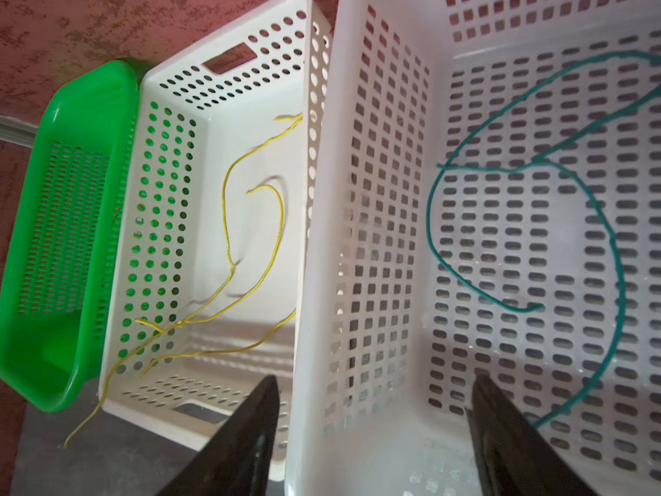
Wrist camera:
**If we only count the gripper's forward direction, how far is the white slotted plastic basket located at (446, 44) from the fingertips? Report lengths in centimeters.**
21.3 cm

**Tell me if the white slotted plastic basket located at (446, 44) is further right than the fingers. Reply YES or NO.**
YES

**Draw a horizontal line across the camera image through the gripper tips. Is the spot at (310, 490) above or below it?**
below

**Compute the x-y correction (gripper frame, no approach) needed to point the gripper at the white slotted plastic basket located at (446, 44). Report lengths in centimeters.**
right 6.0 cm, then up 10.8 cm

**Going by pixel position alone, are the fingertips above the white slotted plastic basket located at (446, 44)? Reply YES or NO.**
NO

